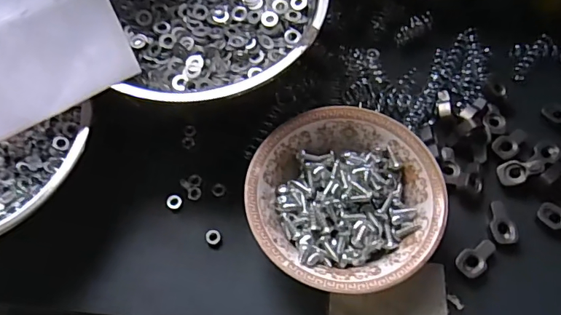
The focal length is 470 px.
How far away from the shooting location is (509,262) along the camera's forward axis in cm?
31.3

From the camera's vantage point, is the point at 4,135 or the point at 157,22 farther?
the point at 157,22

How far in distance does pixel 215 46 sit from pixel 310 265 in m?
0.163

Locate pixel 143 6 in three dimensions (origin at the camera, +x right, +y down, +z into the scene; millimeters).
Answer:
(-101, -112, 346)

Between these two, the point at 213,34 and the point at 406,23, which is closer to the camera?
the point at 213,34

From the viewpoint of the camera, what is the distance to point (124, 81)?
29.3 cm

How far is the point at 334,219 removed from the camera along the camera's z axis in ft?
0.980

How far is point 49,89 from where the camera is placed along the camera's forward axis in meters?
0.293

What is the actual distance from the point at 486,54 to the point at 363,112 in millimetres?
133

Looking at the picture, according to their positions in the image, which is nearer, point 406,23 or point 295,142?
point 295,142

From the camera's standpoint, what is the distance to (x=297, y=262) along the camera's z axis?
0.275 m

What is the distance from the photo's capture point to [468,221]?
1.070 ft

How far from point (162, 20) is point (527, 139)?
11.08 inches

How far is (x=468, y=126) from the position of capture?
0.330 metres

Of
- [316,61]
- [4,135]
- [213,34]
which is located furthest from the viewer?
[316,61]

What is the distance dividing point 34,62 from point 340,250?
22.4 centimetres

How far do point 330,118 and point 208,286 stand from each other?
141mm

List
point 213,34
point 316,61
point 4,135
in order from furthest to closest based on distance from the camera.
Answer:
point 316,61 → point 213,34 → point 4,135

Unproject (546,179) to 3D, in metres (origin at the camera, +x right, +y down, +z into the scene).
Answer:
(0.181, 0.015, 0.319)

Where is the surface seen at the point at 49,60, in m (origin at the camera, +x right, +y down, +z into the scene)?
(-0.145, -0.061, 0.294)

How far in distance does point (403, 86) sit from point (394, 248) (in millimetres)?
136

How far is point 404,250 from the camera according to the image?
28.2cm

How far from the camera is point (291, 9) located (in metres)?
0.341
